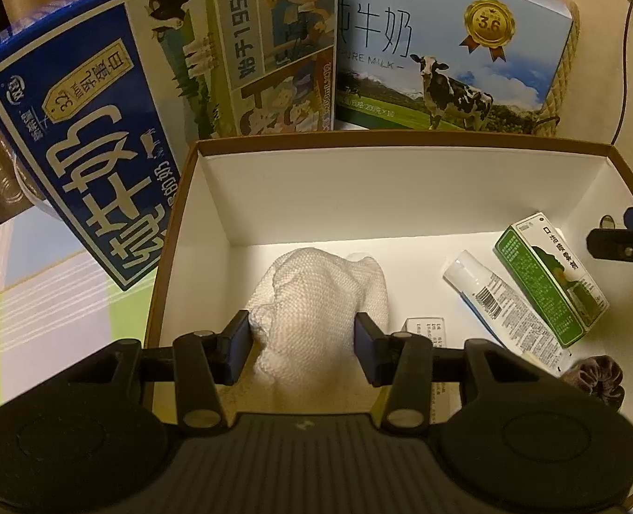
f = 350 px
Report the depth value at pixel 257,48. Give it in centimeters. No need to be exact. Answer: 22 cm
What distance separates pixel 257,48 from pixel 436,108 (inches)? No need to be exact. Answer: 8 in
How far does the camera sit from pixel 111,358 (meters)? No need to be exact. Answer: 0.08 m
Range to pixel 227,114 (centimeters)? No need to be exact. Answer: 24 cm
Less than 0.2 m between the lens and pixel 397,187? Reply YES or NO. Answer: NO
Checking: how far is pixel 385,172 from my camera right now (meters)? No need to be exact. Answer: 0.23 m
